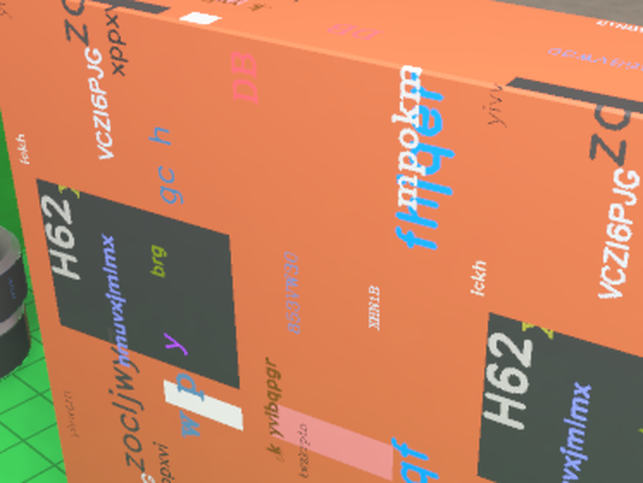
The camera is separated from the box near (366, 326) by 28.9 centimetres.
The distance from the camera to pixel (64, 425) is 38.0 centimetres.
The estimated depth of pixel (585, 330) from the camera is 25.3 centimetres.
Straight-line distance, pixel (562, 230) to the box near (366, 326): 6.4 centimetres.
By my estimate, pixel (80, 349) is 35.7 centimetres from the camera.
The range from the camera to pixel (612, 283) is 24.4 centimetres.
The Euclidean distance from pixel (166, 225) to pixel (64, 425) measures 10.4 centimetres.
Measured from the camera, the closer of pixel (562, 230) and pixel (169, 54) is pixel (562, 230).
